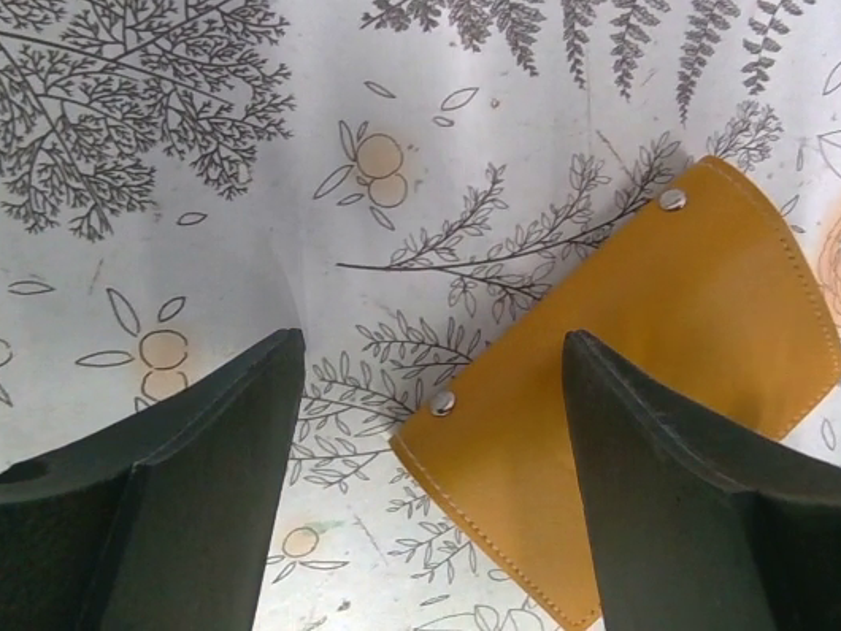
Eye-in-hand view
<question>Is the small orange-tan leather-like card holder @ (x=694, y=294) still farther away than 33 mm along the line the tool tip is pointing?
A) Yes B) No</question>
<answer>B</answer>
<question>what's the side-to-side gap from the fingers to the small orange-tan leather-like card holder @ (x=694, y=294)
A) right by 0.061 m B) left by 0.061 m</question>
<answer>A</answer>
